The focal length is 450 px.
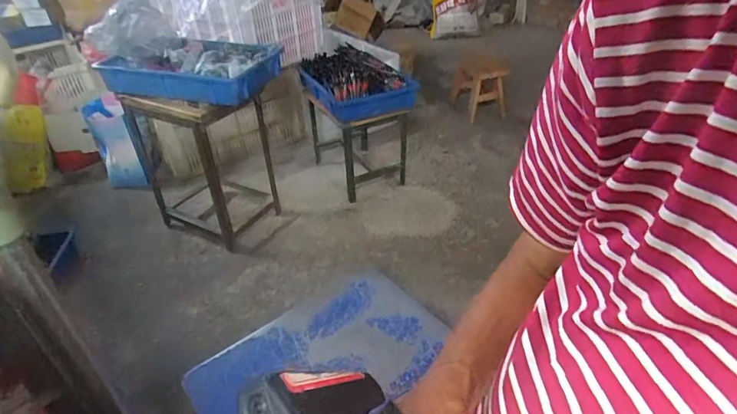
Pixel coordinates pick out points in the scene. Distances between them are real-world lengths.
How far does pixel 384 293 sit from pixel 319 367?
24.1 cm

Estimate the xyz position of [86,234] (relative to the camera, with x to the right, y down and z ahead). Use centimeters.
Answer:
(-86.1, 8.6, 137.8)

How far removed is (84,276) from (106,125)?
1.998 ft

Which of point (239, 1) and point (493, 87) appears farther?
point (493, 87)

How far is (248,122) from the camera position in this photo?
1751mm

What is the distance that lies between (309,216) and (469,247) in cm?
54.5

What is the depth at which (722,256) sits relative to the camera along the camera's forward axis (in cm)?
16.9

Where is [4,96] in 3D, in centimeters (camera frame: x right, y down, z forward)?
(-22.7, -6.9, 28.1)

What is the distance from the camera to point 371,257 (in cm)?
139.5

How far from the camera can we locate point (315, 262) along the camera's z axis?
1389 millimetres

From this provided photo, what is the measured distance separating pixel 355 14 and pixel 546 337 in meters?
2.450

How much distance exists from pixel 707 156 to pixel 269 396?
188 mm

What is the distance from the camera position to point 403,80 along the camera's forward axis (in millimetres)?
1460

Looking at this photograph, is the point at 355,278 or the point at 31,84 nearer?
the point at 355,278

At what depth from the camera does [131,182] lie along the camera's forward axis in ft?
5.564

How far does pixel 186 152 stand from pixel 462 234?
1055mm

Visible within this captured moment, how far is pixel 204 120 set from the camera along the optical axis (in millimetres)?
1125

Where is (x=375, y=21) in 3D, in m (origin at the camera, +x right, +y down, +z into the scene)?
(0.036, -1.013, 2.466)

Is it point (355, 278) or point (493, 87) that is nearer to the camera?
point (355, 278)

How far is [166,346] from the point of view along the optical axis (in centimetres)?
111.2

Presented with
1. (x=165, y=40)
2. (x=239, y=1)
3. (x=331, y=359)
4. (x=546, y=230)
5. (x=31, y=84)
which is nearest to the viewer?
(x=546, y=230)

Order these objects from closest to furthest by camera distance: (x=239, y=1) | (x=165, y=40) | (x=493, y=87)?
(x=165, y=40), (x=239, y=1), (x=493, y=87)

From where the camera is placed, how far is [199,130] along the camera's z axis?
1.133 m
